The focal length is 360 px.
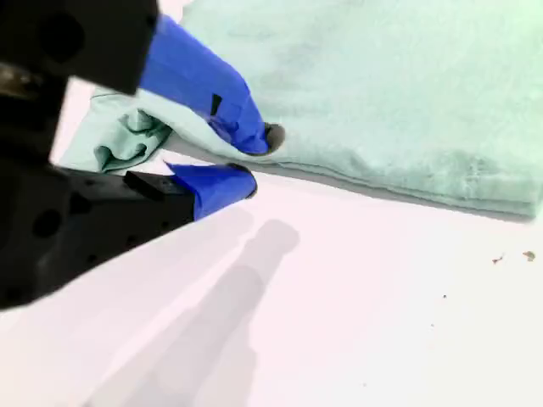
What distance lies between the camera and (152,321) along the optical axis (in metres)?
0.143

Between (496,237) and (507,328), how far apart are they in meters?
0.029

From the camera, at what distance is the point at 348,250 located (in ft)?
0.418

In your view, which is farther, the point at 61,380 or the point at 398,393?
the point at 61,380

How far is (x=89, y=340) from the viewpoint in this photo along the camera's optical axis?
150mm

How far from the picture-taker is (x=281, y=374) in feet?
0.349

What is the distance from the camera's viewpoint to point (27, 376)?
0.491ft

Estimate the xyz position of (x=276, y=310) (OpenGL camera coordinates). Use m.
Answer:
(-0.005, -0.042, -0.122)

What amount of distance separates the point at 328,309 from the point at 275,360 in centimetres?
2.3

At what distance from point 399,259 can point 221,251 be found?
74 mm

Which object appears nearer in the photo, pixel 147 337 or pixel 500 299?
pixel 500 299

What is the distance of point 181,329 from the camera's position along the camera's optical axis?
0.134 metres

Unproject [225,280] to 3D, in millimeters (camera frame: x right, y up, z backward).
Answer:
(-25, -36, -142)

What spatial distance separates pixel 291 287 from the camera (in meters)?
0.126

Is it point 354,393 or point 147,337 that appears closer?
point 354,393

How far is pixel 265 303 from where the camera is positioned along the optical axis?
0.415 feet

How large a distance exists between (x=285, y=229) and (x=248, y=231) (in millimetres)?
18

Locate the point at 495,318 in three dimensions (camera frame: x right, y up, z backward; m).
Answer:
(0.051, -0.034, -0.094)

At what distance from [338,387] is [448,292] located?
0.135ft

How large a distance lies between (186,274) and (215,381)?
0.052 metres

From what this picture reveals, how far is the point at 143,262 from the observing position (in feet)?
0.562
